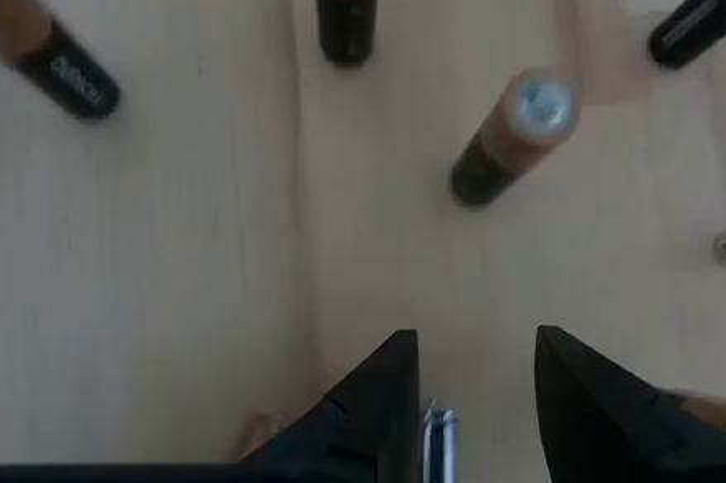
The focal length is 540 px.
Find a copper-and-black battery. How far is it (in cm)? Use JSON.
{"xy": [530, 124], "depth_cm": 9.1}
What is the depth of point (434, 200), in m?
0.14
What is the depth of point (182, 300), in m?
0.13
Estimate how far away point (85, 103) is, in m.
0.12
